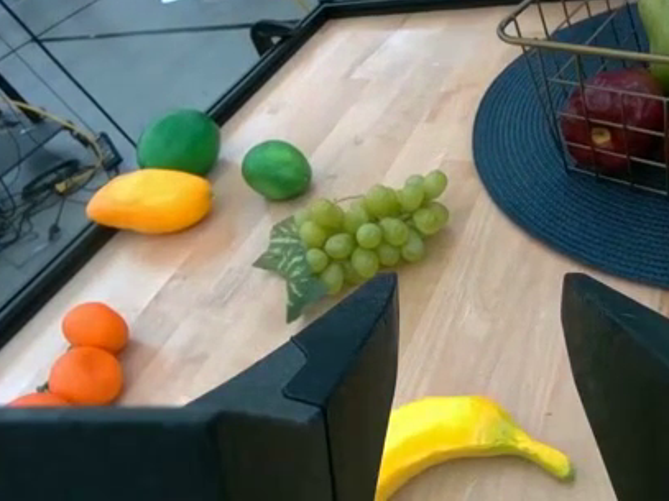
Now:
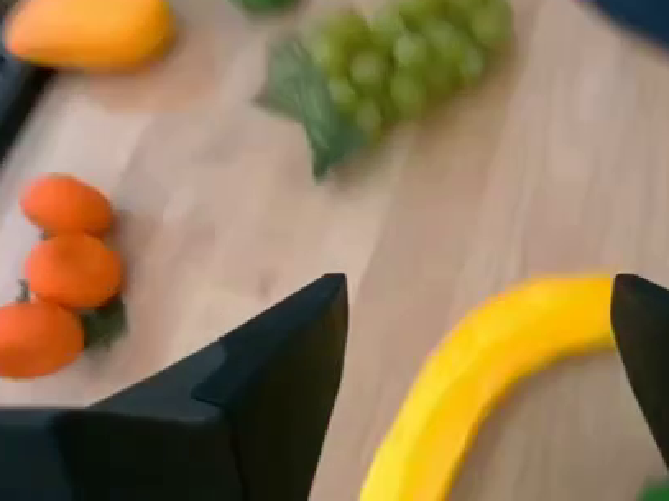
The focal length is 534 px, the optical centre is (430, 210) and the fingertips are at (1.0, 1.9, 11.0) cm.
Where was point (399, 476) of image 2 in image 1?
out of view
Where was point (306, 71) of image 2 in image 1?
[294, 242]
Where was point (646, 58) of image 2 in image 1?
[538, 253]
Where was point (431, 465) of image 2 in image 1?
out of view
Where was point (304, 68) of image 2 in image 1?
[293, 240]
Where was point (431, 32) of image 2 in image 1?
[385, 222]
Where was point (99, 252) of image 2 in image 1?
[110, 364]
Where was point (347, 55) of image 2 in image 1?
[324, 233]
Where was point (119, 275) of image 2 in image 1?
[119, 386]
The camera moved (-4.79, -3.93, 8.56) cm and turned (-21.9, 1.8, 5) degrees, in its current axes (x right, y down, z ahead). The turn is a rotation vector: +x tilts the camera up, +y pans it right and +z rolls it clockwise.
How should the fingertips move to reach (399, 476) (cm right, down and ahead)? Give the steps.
Same point in image 1: out of view, so can't triangulate
Estimated depth ≈ 18.7 cm
Right of the camera = (x − centre x) × depth ÷ focal length = (399 − 430) × 18.7 ÷ 534 = -1.1 cm
Down from the camera = (y − centre y) × depth ÷ focal length = (476 − 210) × 18.7 ÷ 534 = 9.3 cm
Offset = (right, down, depth) − fingertips = (-1.1, 9.3, 18.7) − (1.0, 1.9, 11.0) = (-2.1, 7.4, 7.7) cm
Would closing now pinch that exact spot? no
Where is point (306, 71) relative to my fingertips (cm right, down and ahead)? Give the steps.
Same point in image 1: (294, 242)
Lens distortion: small
Without the rotation = (294, 242) rotated by (21.9, -1.8, -5) degrees = (263, 45)
Parallax in x = 263 − 306 = -43 px
Pixels from centre = 263 − 430 = -167 px
Depth = (focal length × move right − pixels from centre × move ahead) ÷ parallax = (534 × (-4.79) − (-167) × 8.56) ÷ (-43) = (-2557.86 − (-1429.52)) ÷ (-43) = -1128.34 ÷ (-43) = 26.2 cm
Right of the camera = (x − centre x) × depth ÷ focal length = (306 − 430) × 26.2 ÷ 534 = -6.1 cm
Down from the camera = (y − centre y) × depth ÷ focal length = (71 − 210) × 26.2 ÷ 534 = -6.8 cm
Offset = (right, down, depth) − fingertips = (-6.1, -6.8, 26.2) − (1.0, 1.9, 11.0) = (-7.1, -8.7, 15.2) cm
Would closing now pinch that exact spot? no
